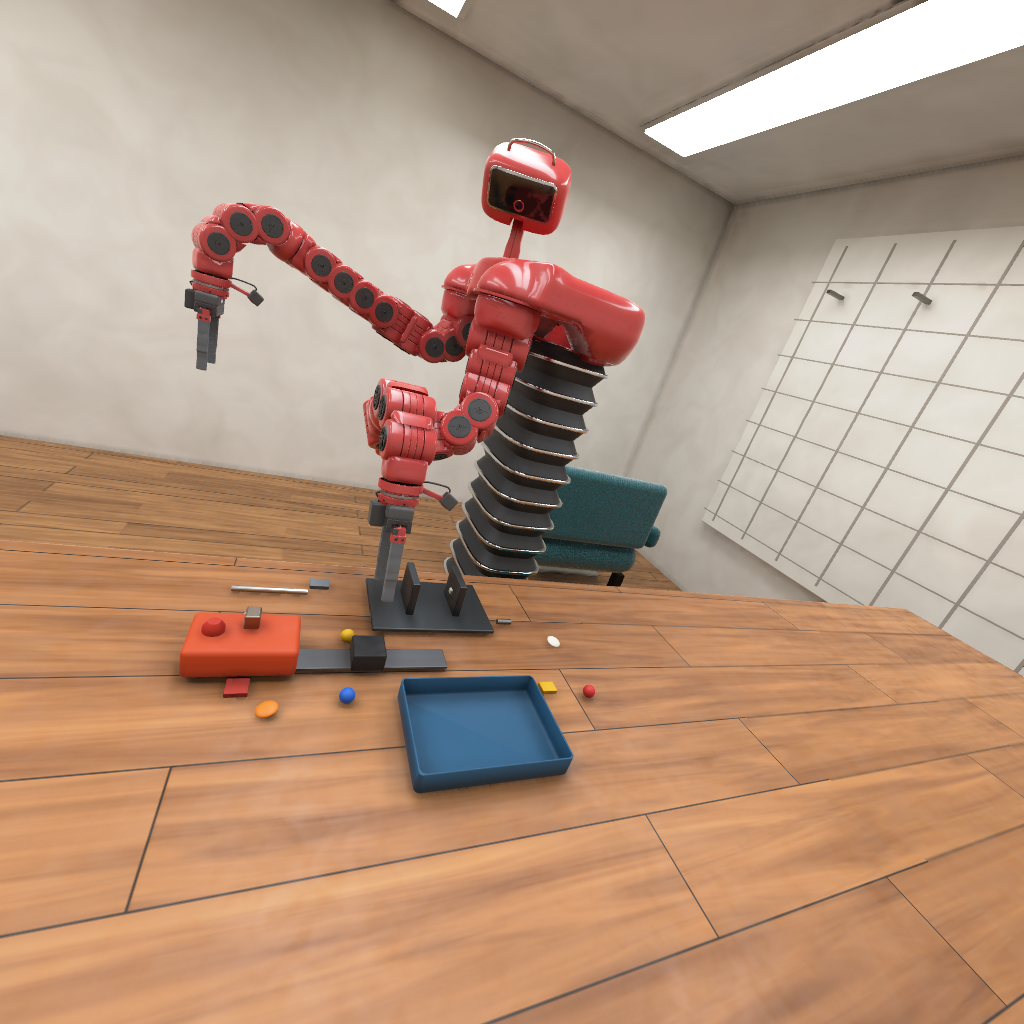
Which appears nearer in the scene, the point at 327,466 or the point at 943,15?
the point at 943,15

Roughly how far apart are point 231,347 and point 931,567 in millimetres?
4298

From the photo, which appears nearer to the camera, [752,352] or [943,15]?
[943,15]

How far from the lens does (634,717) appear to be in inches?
31.72

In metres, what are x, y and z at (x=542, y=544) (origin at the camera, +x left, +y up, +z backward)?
(-0.091, -0.096, -1.381)

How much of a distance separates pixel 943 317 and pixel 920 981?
3036 millimetres

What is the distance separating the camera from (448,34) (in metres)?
2.81

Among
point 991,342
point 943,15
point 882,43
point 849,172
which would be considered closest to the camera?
point 943,15

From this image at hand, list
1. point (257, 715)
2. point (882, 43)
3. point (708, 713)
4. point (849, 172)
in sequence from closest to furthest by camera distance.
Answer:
point (257, 715)
point (708, 713)
point (882, 43)
point (849, 172)

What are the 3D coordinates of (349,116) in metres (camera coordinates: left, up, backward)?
(0.986, 2.399, -2.822)

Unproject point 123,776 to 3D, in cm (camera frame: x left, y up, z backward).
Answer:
(40.6, -27.7, -48.6)

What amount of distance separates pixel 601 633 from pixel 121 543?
2.49m

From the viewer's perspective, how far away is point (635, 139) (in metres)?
3.34

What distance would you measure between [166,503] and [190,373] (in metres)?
0.95

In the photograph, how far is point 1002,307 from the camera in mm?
2228

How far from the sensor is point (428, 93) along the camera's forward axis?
2.90 m

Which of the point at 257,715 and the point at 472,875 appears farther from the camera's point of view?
the point at 257,715

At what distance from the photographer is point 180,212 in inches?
108.29

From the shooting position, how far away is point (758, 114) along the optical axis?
8.404ft

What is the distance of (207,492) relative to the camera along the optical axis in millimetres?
3017

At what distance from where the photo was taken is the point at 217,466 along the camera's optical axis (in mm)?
3403

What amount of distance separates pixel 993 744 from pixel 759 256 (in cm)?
363.6

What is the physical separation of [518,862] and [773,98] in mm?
3416
